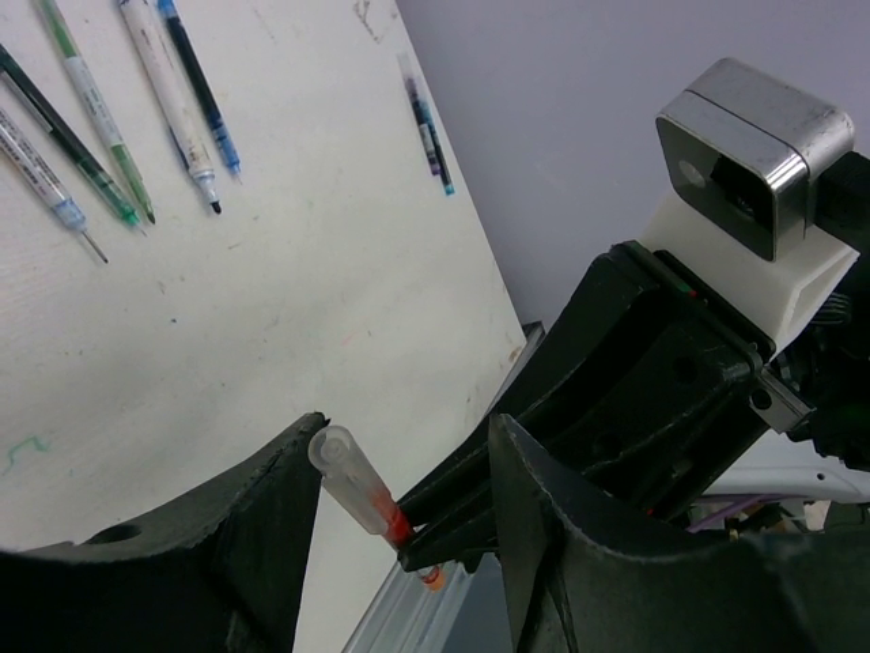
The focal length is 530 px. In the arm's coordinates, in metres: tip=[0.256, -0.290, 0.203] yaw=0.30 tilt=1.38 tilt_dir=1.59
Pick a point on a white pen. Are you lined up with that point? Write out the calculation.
White pen: at (167, 85)
Spot straight below the gripper: (87, 472)
Error right in the picture ≈ -0.014 m (measured in the arm's xy plane; from this camera angle, the point appears right of the landing spot)
Error up in the picture ≈ 0.228 m
Picture right, in the arm's axes = (cos(yaw), sin(yaw)) = (cos(0.30), sin(0.30)) = (0.955, 0.296)
Picture up, in the arm's axes = (-sin(yaw), cos(yaw)) = (-0.296, 0.955)
Move = error right × picture right + error up × picture up = -0.014 × (0.955, 0.296) + 0.228 × (-0.296, 0.955) = (-0.081, 0.214) m
New position = tip + move = (0.256, -0.290) + (-0.081, 0.214) = (0.175, -0.076) m
Distance to move = √((-0.081)² + 0.214²) = 0.229 m
Lined up (within 0.02 m)? 0.229 ≥ 0.02, so no
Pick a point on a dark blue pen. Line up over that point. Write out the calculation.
Dark blue pen: at (177, 30)
Spot straight below the gripper: (87, 472)
Error right in the picture ≈ -0.016 m (measured in the arm's xy plane; from this camera angle, the point appears right of the landing spot)
Error up in the picture ≈ 0.276 m
Picture right, in the arm's axes = (cos(yaw), sin(yaw)) = (cos(0.30), sin(0.30)) = (0.955, 0.296)
Picture up, in the arm's axes = (-sin(yaw), cos(yaw)) = (-0.296, 0.955)
Move = error right × picture right + error up × picture up = -0.016 × (0.955, 0.296) + 0.276 × (-0.296, 0.955) = (-0.097, 0.259) m
New position = tip + move = (0.256, -0.290) + (-0.097, 0.259) = (0.159, -0.031) m
Distance to move = √((-0.097)² + 0.259²) = 0.277 m
Lined up before moving (within 0.02 m)? 0.277 ≥ 0.02, so no
